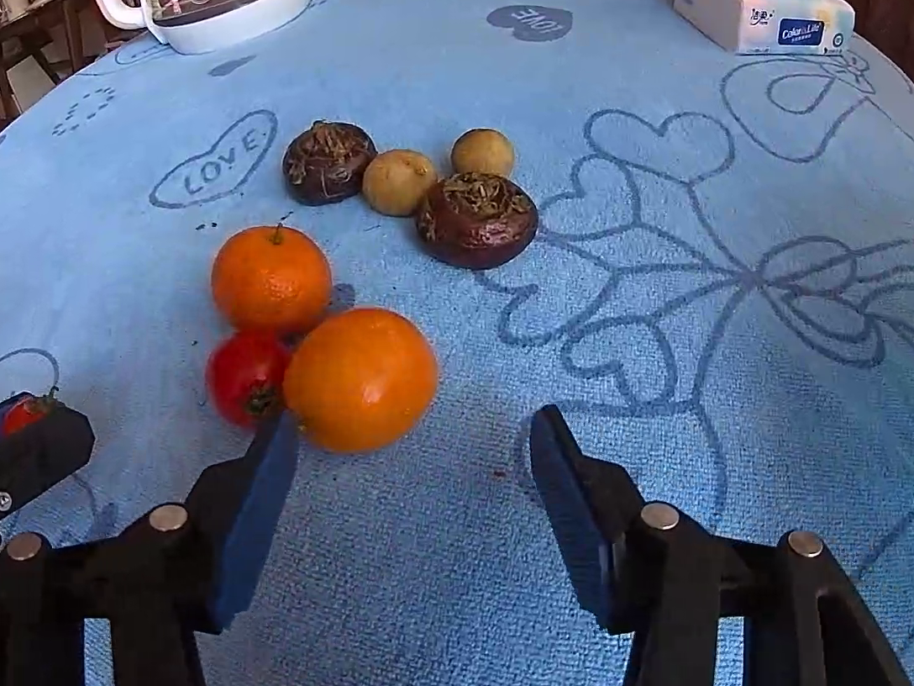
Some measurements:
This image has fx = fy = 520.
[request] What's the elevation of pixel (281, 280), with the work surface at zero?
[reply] 2.5 cm
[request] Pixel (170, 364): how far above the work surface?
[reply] 0.0 cm
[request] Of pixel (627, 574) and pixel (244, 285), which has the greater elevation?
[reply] Pixel (627, 574)
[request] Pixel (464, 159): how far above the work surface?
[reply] 1.5 cm
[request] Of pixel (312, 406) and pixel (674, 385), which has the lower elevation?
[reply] Pixel (674, 385)
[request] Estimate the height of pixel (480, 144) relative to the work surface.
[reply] 2.0 cm
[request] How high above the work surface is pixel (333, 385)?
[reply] 2.6 cm
